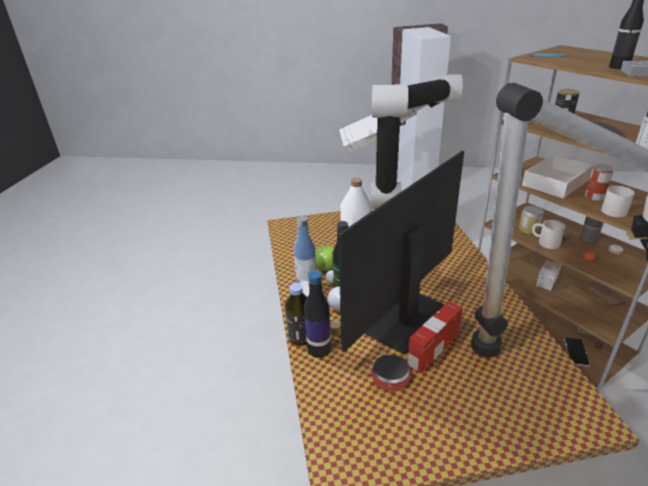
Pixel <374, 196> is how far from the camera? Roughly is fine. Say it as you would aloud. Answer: one thousand five hundred seventy-five millimetres
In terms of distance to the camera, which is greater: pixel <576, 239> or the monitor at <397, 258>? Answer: pixel <576, 239>
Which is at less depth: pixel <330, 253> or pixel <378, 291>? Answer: pixel <378, 291>
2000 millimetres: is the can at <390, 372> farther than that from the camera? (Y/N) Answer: N
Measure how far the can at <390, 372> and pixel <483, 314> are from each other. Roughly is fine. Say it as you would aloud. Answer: two hundred fifty-five millimetres
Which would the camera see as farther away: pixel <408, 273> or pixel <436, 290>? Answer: pixel <436, 290>
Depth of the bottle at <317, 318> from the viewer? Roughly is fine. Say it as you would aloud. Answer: one thousand seventy-eight millimetres
